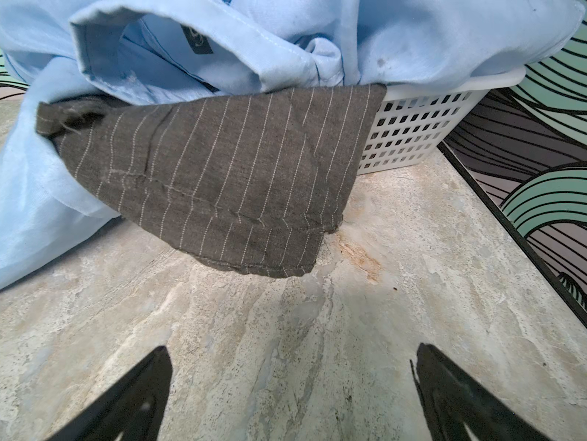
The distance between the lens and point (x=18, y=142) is 14.6 cm.
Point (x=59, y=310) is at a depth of 17.7 cm.
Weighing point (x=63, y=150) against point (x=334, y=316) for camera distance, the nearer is point (x=63, y=150).
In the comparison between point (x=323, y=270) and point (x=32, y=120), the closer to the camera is point (x=32, y=120).
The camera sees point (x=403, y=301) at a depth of 19.0 cm.
